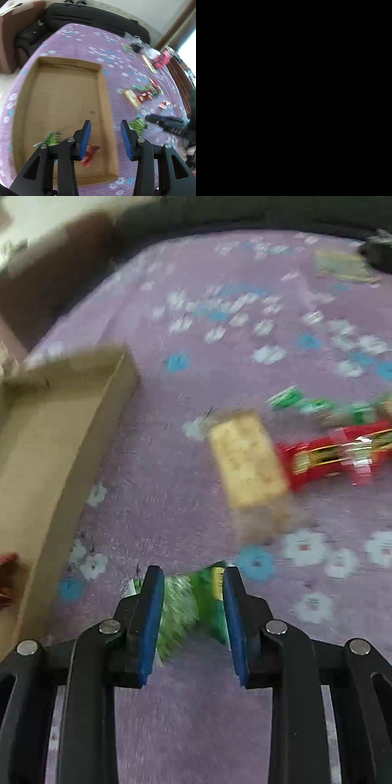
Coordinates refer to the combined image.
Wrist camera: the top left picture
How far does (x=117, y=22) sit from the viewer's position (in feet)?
3.403

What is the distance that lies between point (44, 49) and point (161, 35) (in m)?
2.080

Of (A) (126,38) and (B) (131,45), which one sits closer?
(B) (131,45)

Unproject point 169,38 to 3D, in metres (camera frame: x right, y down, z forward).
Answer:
(1.267, -1.110, 1.034)

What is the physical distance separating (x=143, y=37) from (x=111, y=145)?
170.9 centimetres

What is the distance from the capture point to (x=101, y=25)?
1053 millimetres

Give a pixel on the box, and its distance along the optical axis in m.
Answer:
(31, 84), 0.193 m

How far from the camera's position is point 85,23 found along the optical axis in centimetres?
102.1

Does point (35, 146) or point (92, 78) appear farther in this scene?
point (92, 78)

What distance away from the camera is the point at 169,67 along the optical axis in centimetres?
100.1

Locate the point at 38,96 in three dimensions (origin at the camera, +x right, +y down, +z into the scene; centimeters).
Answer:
(-14.5, -0.4, 19.3)

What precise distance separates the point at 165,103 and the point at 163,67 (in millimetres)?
438

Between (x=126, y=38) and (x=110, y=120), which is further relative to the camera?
(x=126, y=38)

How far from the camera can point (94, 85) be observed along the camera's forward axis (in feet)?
0.887

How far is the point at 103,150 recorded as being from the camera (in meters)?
0.185

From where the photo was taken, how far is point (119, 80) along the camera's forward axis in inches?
12.68

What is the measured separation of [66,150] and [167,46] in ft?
5.887

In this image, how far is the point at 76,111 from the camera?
210mm
